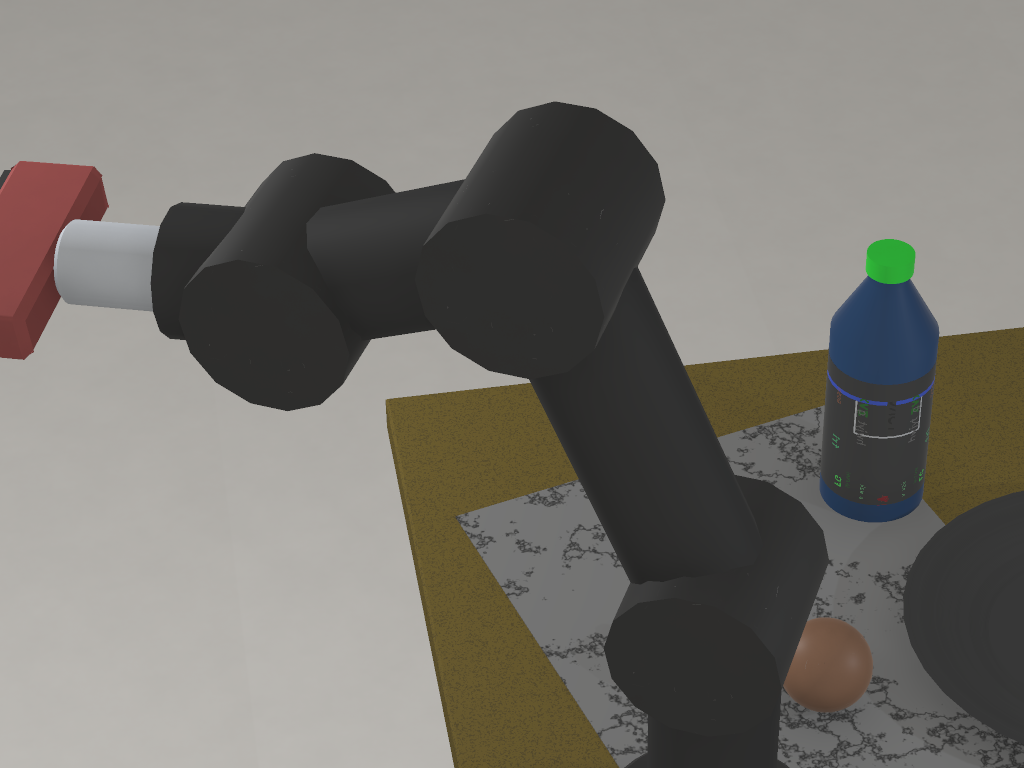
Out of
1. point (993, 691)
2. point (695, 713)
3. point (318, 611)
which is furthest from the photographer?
point (318, 611)

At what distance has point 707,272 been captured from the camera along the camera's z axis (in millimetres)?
3563

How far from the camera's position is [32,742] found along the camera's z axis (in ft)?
9.521

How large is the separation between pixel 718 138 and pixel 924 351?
2164 mm

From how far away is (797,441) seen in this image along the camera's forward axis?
182.4 cm

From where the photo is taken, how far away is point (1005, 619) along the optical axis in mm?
1677

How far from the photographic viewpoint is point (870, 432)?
5.616 ft

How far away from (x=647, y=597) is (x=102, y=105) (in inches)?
105.98

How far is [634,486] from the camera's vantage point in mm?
1335

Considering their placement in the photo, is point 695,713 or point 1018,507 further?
point 1018,507

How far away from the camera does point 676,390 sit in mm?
1328

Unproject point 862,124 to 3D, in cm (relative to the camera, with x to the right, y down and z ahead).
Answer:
(50.1, -37.1, 384.1)

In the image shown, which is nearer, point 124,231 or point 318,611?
point 124,231

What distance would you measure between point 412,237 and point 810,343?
216.7 centimetres

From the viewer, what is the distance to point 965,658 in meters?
1.640

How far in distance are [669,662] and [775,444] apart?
46.7cm

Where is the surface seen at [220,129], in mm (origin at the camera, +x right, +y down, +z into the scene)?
(-419, -366, 3861)
